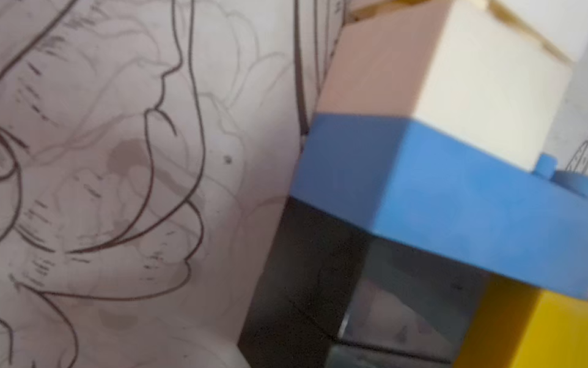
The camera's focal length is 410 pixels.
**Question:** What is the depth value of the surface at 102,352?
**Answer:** approximately 3.4 inches

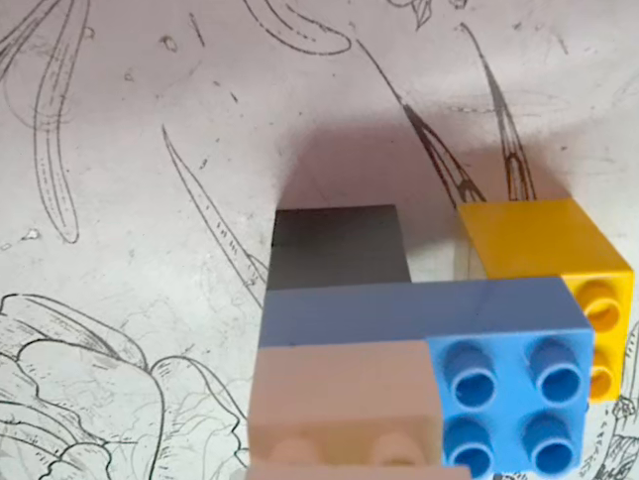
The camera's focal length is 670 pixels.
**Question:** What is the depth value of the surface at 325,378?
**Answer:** approximately 4.5 inches

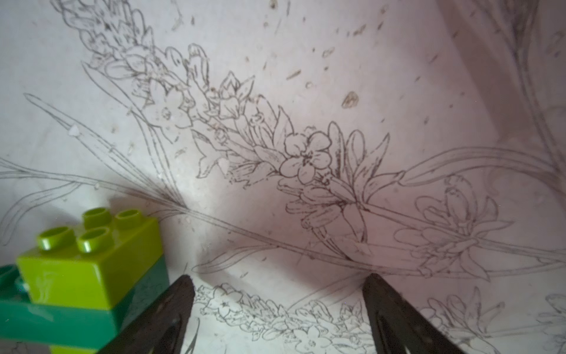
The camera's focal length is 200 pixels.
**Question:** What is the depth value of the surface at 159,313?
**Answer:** approximately 2.8 inches

